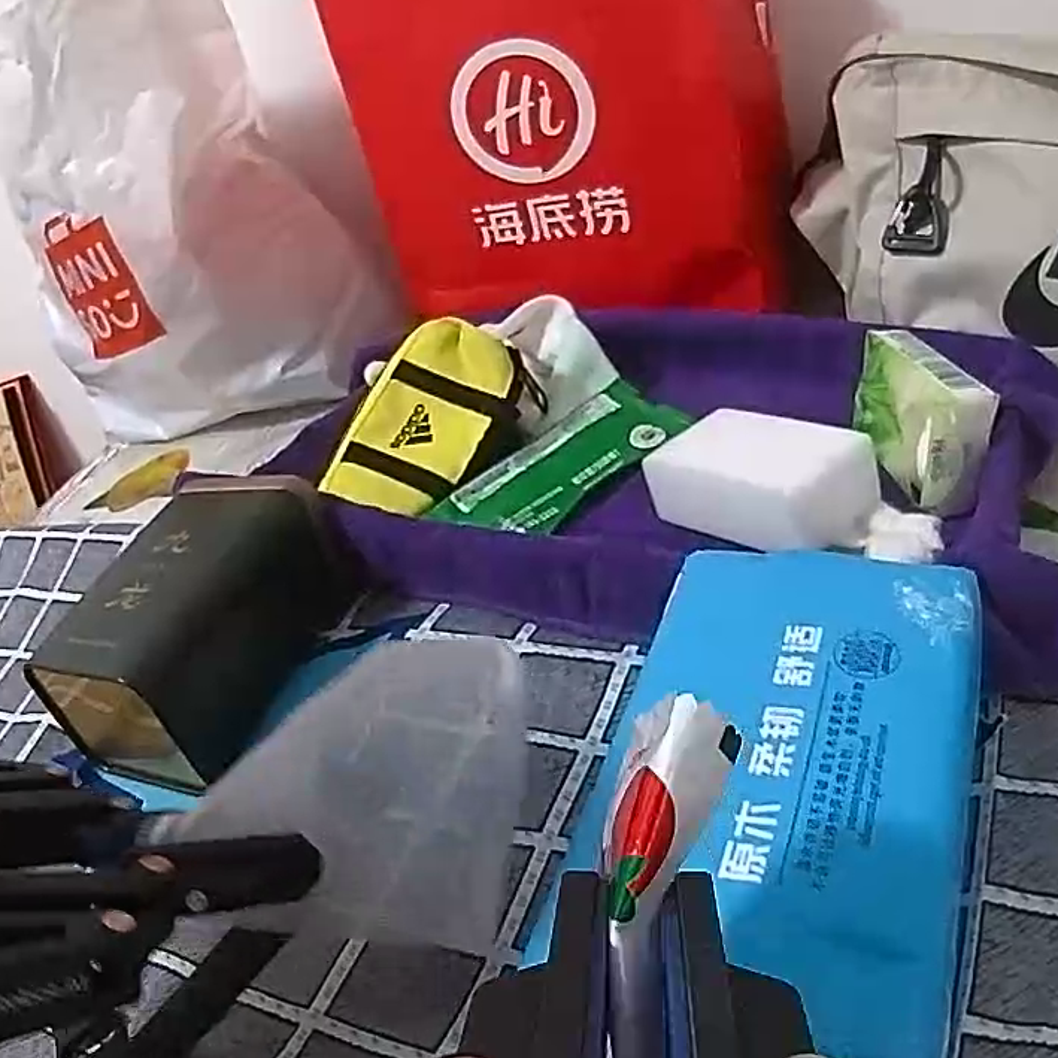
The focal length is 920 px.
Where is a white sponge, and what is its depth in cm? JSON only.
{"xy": [764, 479], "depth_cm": 32.4}
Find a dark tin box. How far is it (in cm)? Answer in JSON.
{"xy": [196, 636], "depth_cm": 30.0}
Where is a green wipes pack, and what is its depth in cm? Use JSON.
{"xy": [569, 472], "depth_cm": 40.8}
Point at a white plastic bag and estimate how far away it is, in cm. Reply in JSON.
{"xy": [136, 218], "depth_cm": 42.7}
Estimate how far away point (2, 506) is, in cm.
84.4
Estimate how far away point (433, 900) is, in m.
0.244
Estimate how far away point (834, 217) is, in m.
0.444
